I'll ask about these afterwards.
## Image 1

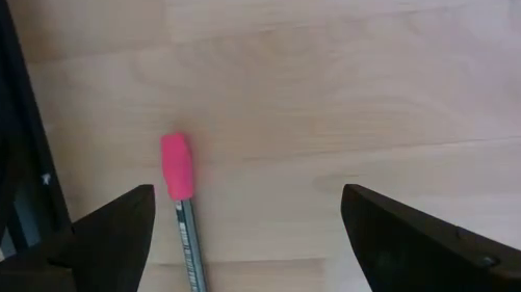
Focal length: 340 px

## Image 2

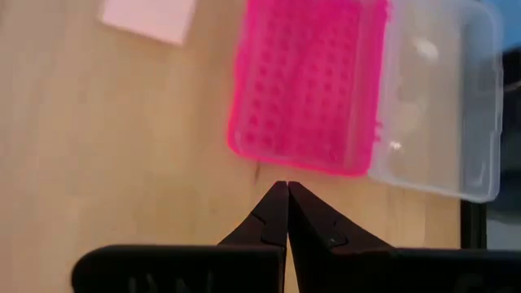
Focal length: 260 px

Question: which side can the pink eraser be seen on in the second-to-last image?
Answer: left

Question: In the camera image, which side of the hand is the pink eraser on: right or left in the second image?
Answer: left

